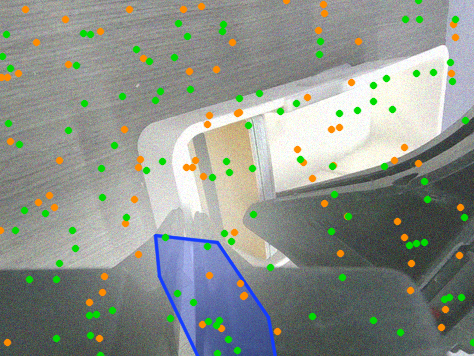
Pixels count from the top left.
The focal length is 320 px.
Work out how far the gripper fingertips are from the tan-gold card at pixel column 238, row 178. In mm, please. 53
